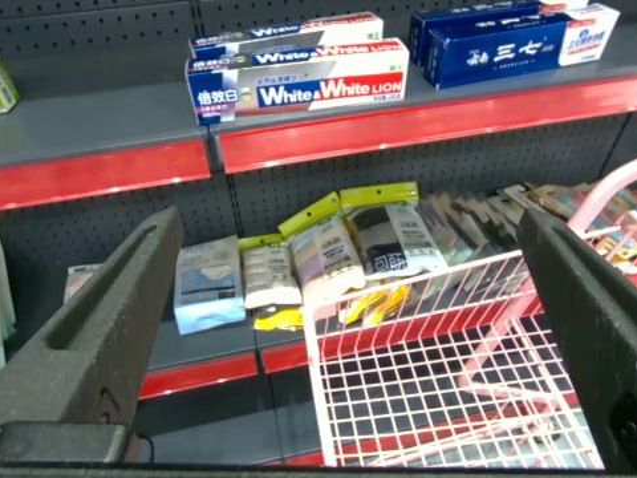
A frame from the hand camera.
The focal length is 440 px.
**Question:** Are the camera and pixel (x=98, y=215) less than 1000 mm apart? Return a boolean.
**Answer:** True

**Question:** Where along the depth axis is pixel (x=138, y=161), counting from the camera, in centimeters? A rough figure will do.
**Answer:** 43 cm.

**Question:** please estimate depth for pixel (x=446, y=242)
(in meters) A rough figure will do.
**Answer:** 0.87 m.

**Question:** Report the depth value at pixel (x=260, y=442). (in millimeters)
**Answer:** 1075 mm.

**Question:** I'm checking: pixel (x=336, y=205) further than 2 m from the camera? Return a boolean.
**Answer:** False

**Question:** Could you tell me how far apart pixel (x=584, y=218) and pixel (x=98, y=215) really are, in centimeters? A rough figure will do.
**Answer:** 82 cm.

